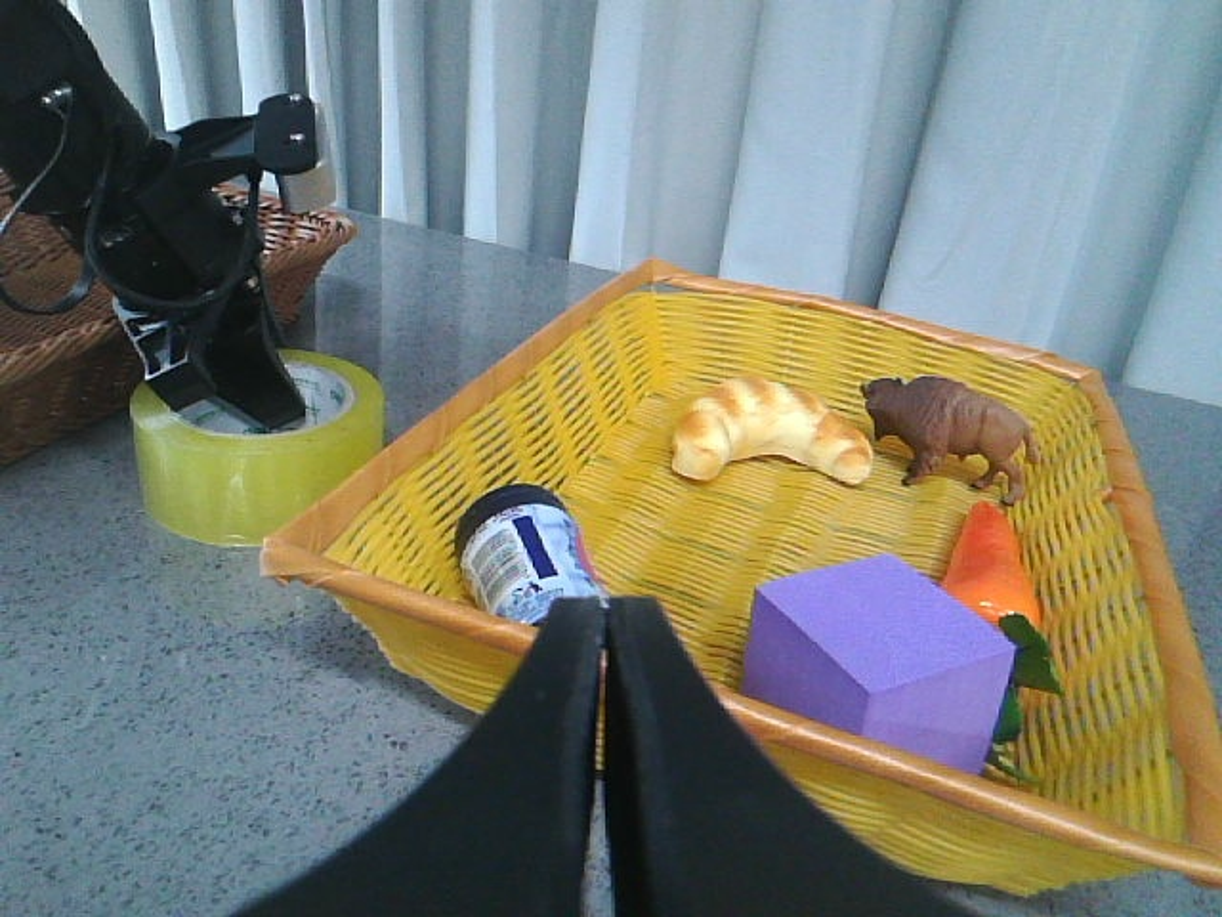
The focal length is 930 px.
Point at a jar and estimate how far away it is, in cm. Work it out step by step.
Location: (526, 554)
Opposite edges: (465, 580), (579, 530)
Apparent span = √((579 − 465)² + (580 − 530)²) = 124 px
True span ≈ 4.2 cm
Depth = focal length × true span ÷ apparent span = 930 × 4.2 ÷ 124 = 31.5 cm
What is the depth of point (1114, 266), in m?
0.592
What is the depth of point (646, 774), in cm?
7.6
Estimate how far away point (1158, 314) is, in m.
0.585
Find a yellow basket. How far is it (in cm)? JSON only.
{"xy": [631, 344], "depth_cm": 48.5}
